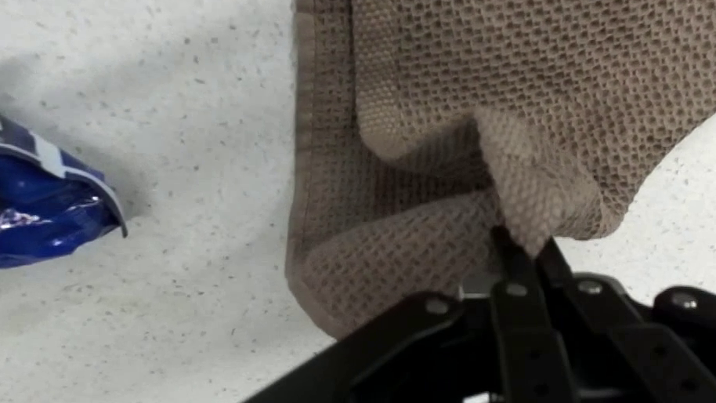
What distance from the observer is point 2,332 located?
0.292 meters

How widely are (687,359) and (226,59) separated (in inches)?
7.85

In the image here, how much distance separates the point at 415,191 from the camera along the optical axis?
25.4cm

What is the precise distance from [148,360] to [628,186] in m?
0.252

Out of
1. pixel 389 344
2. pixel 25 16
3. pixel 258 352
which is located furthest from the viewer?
pixel 258 352

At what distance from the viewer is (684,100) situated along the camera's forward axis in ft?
0.769

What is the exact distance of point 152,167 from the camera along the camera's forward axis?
256 millimetres

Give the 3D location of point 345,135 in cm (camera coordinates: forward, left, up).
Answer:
(25.0, 0.5, 2.9)

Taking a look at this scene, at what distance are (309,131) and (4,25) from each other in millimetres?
117

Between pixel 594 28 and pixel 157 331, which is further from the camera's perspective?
pixel 157 331

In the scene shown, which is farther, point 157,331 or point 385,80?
point 157,331

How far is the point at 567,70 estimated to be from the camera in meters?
0.235

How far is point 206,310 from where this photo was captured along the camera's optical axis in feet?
0.970

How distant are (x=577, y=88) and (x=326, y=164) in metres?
0.114

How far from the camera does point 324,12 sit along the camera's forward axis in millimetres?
226

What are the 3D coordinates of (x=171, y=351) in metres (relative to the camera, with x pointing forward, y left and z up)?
(0.307, 0.095, -0.077)

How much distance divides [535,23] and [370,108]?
0.249 ft

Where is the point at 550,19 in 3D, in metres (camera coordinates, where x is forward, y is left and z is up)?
(0.225, -0.078, 0.074)

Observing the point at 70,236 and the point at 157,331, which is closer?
the point at 70,236

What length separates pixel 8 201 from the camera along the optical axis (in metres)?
0.206

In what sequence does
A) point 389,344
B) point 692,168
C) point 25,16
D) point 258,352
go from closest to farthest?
point 389,344 < point 25,16 < point 692,168 < point 258,352

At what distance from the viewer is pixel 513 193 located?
0.157 m
